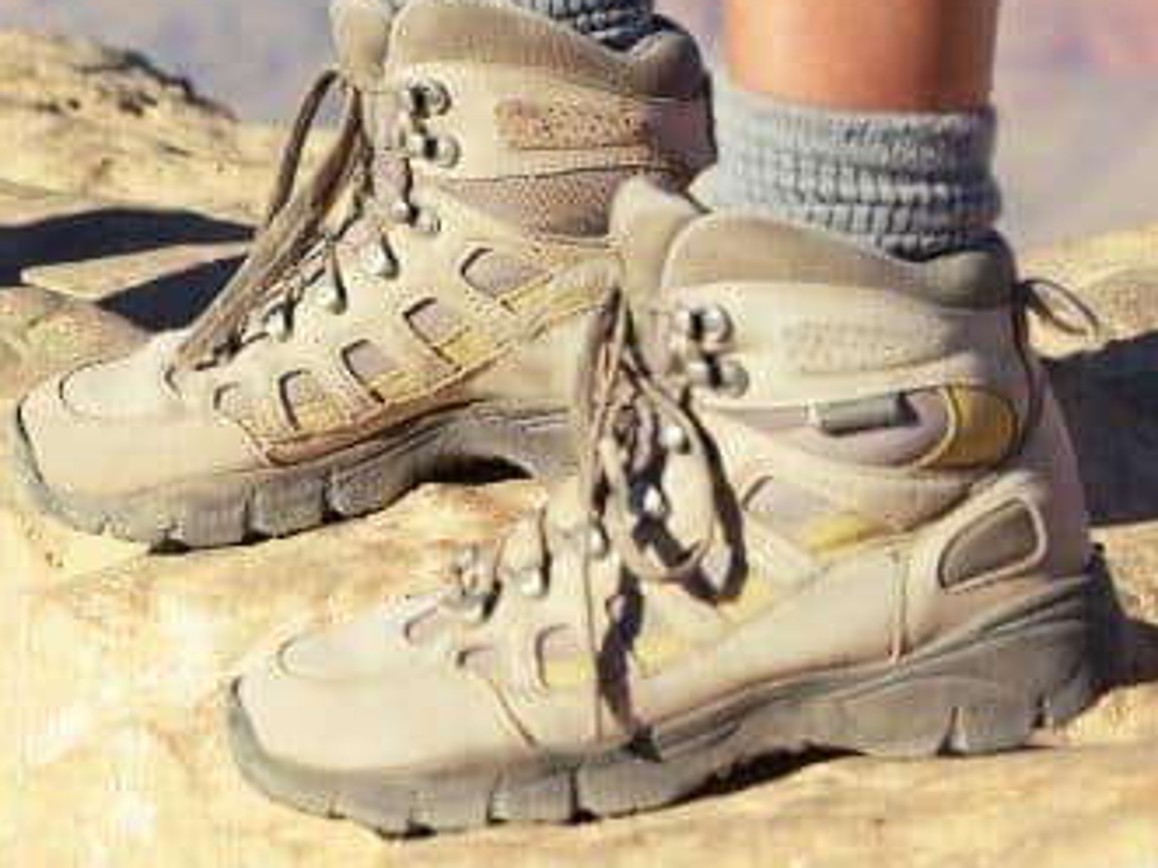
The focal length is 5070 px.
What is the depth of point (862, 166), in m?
1.46
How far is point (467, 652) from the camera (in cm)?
150.7
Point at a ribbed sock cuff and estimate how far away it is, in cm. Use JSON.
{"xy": [862, 169], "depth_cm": 146.1}
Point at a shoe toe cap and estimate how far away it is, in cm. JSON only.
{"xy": [369, 701], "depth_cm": 151.0}
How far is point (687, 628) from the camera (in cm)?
147.9
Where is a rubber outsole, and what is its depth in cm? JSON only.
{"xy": [753, 729], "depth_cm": 148.2}
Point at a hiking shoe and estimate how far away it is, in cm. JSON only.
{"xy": [729, 551], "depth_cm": 148.2}
